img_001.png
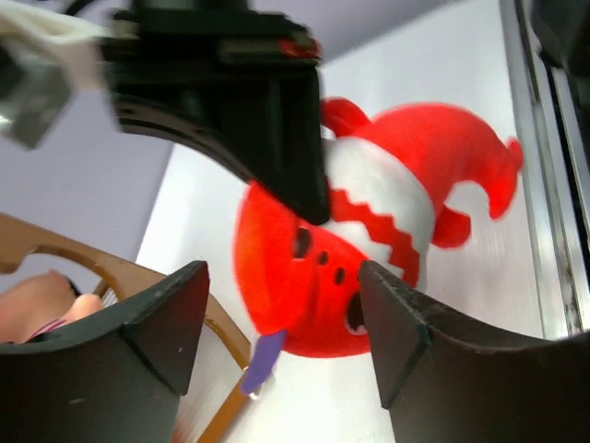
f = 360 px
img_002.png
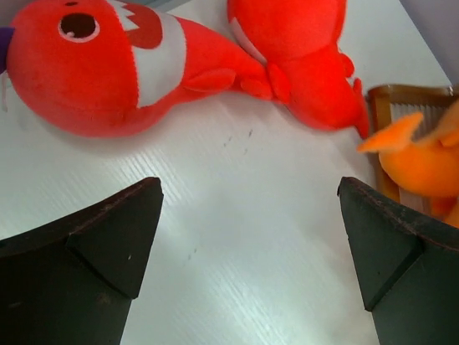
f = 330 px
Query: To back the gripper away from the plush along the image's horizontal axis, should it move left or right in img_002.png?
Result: right
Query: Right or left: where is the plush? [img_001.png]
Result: right
